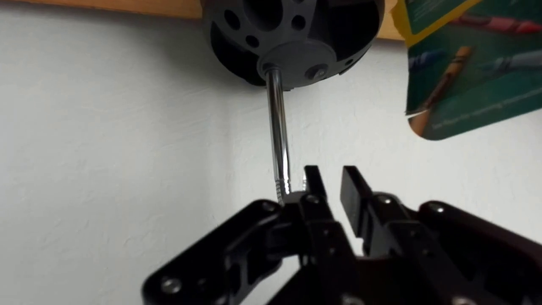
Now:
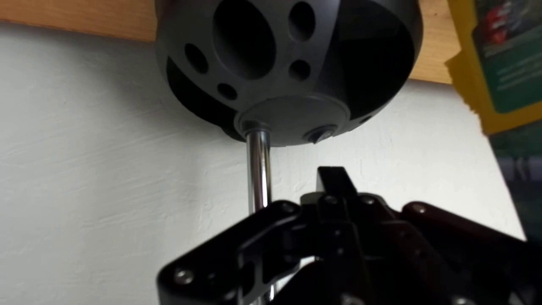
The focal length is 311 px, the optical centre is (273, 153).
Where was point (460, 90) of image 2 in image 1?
[396, 26]
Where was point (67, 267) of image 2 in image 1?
[145, 177]
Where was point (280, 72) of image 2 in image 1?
[286, 25]
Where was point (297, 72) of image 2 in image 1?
[297, 25]
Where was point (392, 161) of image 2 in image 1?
[380, 106]
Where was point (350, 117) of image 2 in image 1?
[337, 59]
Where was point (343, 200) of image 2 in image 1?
on the gripper
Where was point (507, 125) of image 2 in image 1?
[417, 40]
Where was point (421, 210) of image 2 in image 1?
on the gripper
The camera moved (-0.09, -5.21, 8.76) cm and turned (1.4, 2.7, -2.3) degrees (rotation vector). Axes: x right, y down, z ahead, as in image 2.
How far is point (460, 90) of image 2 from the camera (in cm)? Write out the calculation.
In image 1: (396, 26)
Lens distortion: small
Corrected for the turn = (396, 26) rotated by (-1.4, -2.7, 2.3) degrees = (383, 41)
Parallax in x = 383 - 460 = -77 px
Pixels from centre = 383 - 273 = 110 px
Depth = (focal length * move right - pixels from centre * move ahead) / parallax = (311 * (-0.09) - 110 * 8.76) / (-77) = (-27.99 - 963.6) / (-77) = -991.59 / (-77) = 12.9 cm
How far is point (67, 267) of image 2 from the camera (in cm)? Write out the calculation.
In image 1: (145, 177)
Lens distortion: small
Corrected for the turn = (145, 177) rotated by (-1.4, -2.7, 2.3) degrees = (126, 180)
Parallax in y = 180 - 267 = -87 px
Pixels from centre = 180 - 153 = 27 px
Depth = (focal length * move down - pixels from centre * move ahead) / parallax = (311 * (-5.21) - 27 * 8.76) / (-87) = (-1620.31 - 236.52) / (-87) = -1856.83 / (-87) = 21.3 cm
